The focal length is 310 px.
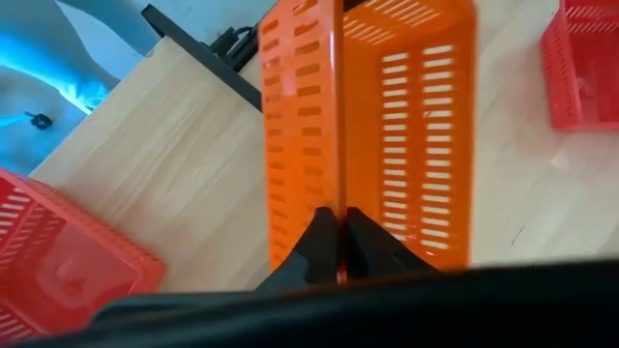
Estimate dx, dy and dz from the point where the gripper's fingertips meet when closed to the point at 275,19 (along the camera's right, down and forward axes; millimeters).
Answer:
(-25, -85, 26)

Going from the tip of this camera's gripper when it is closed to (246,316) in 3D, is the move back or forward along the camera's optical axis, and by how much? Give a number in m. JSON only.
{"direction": "back", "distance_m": 0.074}

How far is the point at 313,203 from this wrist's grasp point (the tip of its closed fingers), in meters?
0.015

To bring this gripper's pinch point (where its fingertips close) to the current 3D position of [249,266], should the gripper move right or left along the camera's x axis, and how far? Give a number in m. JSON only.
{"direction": "left", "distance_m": 0.055}

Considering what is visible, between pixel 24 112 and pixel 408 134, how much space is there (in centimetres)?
153.3

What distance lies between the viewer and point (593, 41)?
14.68 inches

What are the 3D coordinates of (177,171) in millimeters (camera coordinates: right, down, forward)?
(-107, -1, 254)

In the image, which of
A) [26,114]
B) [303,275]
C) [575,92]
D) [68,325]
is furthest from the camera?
[26,114]

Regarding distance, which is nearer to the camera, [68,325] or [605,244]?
[68,325]

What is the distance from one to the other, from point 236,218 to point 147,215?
0.243 ft

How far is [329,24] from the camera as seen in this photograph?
0.330 ft

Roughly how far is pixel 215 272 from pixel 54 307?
134 mm

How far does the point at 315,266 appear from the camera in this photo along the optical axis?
2.65 inches

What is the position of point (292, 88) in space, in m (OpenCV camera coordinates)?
(-0.007, -0.034, 0.127)

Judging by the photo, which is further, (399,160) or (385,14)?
(399,160)

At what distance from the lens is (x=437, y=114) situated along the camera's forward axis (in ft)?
0.615

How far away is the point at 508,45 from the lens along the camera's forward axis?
0.390 meters

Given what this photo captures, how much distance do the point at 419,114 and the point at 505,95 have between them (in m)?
0.259

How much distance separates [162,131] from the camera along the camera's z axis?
0.860ft

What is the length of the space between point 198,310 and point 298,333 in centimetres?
1.2

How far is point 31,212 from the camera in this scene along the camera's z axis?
0.816ft

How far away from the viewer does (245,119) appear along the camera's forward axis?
255 mm

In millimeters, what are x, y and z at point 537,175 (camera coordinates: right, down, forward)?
(262, 2, 360)

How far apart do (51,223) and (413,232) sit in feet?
0.919

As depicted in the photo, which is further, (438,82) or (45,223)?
(45,223)

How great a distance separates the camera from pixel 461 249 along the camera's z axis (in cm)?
18.7

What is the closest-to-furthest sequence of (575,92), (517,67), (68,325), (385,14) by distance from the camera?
(385,14) → (68,325) → (575,92) → (517,67)
